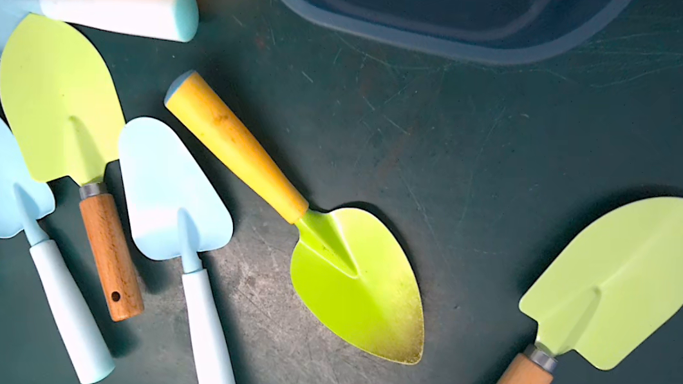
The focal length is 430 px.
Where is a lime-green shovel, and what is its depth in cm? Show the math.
Location: (621, 278)
Edge pixels: (530, 287), (603, 370)
Size in the image = √((603 - 530)² + (370 - 287)²) = 111 px
True size ≈ 6.9 cm
Depth = focal length × true size / size in the image = 430 × 6.9 / 111 = 26.7 cm
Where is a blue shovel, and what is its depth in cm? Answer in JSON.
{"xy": [3, 198], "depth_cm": 31.3}
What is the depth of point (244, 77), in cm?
26.5
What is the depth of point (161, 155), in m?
0.270
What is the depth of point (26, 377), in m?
0.370
